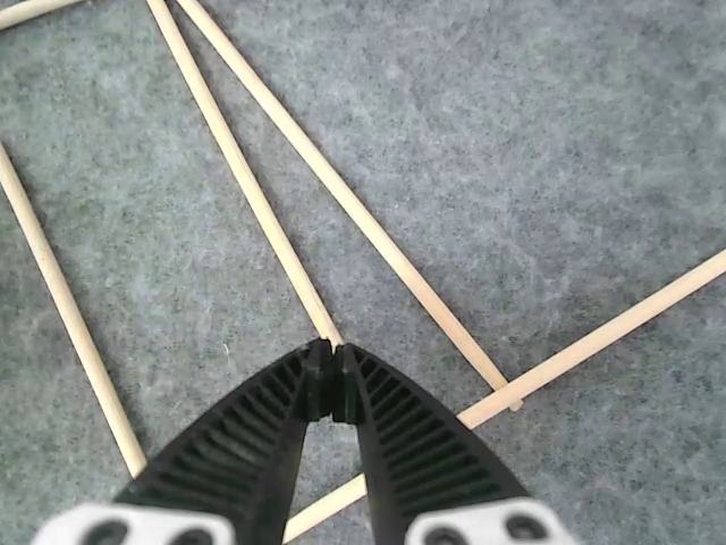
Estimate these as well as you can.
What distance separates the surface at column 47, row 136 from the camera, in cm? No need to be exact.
18
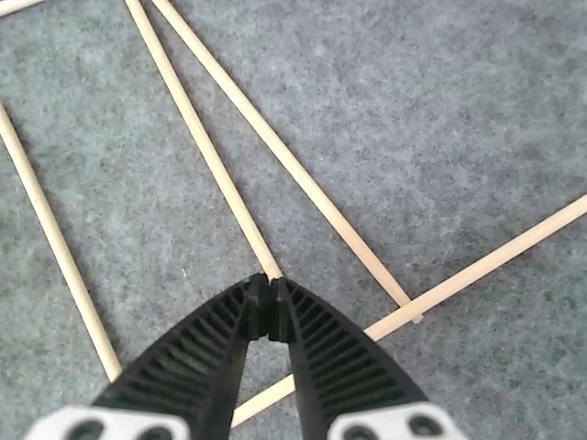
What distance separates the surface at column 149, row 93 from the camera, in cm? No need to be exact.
18
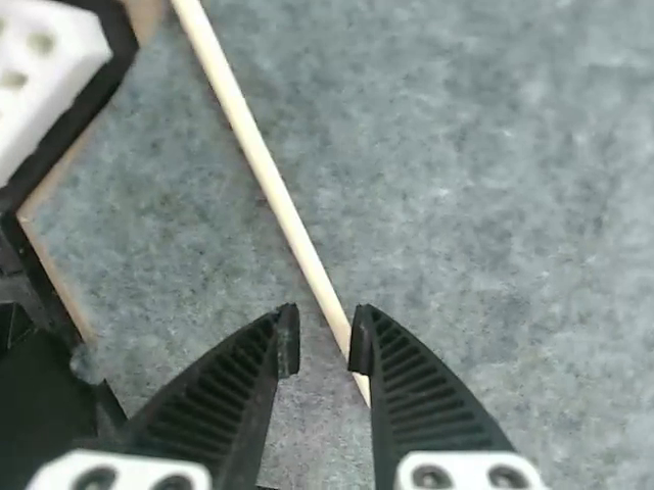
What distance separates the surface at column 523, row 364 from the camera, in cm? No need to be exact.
15
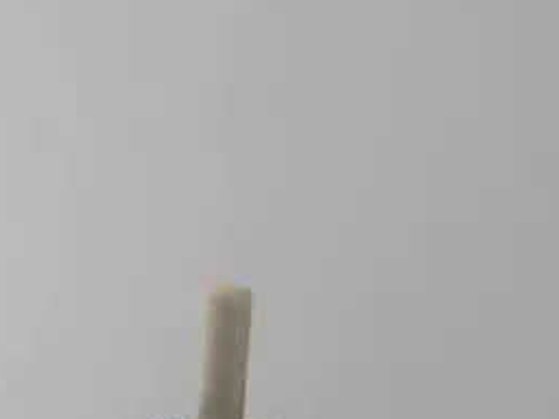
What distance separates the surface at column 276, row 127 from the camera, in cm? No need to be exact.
45
